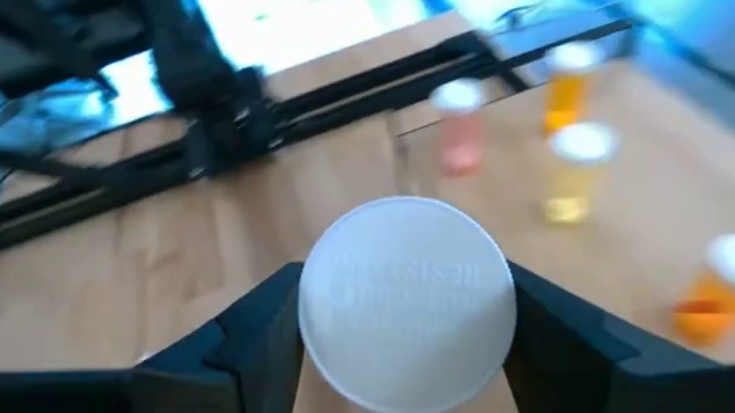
### Find the depth of the surface at (369, 295).
90 mm.

### Need to know if the surface at (421, 171) is further from the camera than the surface at (526, 39).
Nope.

### how far away is the surface at (339, 268) from the camera in this shot
Around 92 mm.

### Find the depth of the surface at (265, 347).
Around 70 mm.

### I'd like to know the distance between the surface at (421, 171) and the surface at (526, 39).
About 2057 mm, straight-line.

### The surface at (357, 45) vs the surface at (109, 308): how much deeper into the scene is the first?
It's 238 mm farther away.

